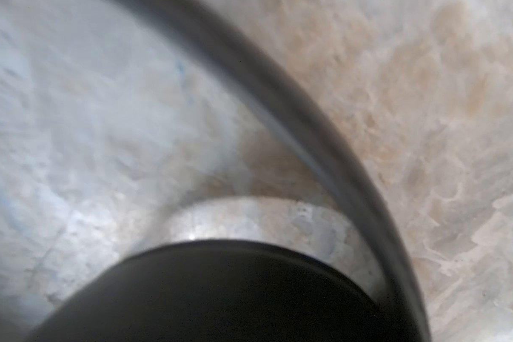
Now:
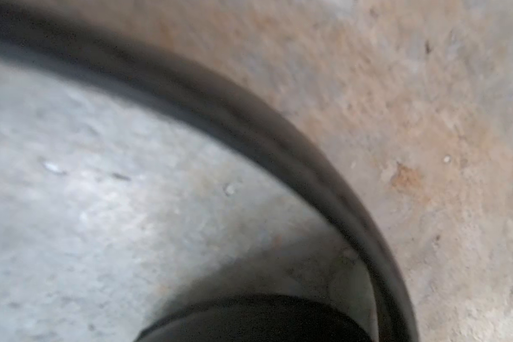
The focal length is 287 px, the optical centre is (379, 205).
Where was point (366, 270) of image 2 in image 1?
moved
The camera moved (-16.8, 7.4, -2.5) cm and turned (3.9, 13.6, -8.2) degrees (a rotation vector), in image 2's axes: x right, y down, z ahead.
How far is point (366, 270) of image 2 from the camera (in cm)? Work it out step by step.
In image 1: it moved, so can't triangulate
Estimated depth ≈ 8.3 cm
